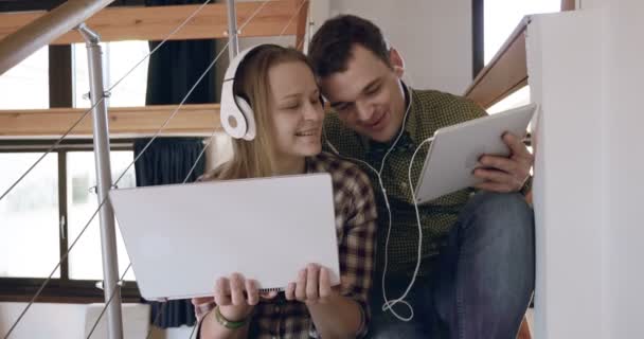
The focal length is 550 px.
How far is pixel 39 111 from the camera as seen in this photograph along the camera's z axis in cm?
282

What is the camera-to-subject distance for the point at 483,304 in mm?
807

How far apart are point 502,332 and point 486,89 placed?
1.98 ft

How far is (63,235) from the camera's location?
369 centimetres

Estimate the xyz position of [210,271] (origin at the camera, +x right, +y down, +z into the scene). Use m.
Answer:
(-0.15, 0.14, 0.75)

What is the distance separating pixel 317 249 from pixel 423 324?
1.21 feet

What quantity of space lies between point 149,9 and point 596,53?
1.86 metres

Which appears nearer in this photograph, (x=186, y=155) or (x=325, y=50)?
(x=325, y=50)

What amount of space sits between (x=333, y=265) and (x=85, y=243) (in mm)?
3356

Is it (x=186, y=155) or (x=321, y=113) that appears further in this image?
(x=186, y=155)

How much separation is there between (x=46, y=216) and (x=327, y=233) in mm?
3559

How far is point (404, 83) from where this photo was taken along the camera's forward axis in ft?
3.83

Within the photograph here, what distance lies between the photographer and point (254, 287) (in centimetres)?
75

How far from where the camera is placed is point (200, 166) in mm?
3346

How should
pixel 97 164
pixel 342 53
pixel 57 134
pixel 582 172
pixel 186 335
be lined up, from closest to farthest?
1. pixel 582 172
2. pixel 97 164
3. pixel 342 53
4. pixel 57 134
5. pixel 186 335

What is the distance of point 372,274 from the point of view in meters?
1.00

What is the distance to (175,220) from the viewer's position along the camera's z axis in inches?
28.3

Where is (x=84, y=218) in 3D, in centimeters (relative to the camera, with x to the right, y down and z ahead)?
(-159, 33, 368)

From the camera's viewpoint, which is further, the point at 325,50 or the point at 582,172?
the point at 325,50

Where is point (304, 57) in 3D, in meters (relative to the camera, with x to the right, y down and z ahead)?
(-0.03, -0.21, 1.02)

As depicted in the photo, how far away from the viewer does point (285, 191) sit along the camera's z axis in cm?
70

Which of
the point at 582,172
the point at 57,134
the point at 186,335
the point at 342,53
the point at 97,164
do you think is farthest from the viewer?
the point at 186,335

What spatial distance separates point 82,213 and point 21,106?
0.84m
